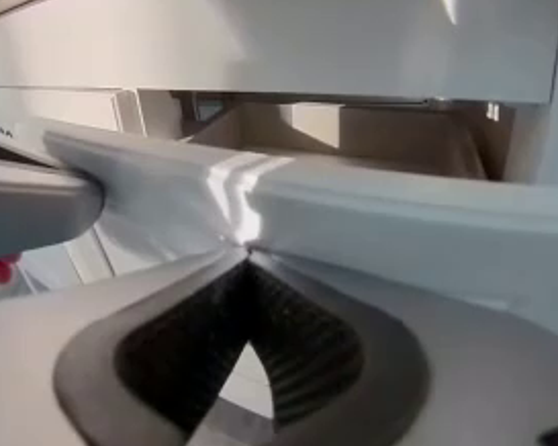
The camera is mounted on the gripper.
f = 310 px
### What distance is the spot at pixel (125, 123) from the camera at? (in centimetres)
23.2 cm.

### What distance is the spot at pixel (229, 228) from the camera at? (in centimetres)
11.8 cm.

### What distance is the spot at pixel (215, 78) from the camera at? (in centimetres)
16.9 cm.

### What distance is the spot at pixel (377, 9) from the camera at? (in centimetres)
11.4 cm.

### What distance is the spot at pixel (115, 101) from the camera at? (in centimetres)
21.7 cm.

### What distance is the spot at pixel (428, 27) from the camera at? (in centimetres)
11.2 cm.

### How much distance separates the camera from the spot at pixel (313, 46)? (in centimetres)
13.6 cm.

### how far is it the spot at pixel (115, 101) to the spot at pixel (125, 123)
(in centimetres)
2.2 cm.

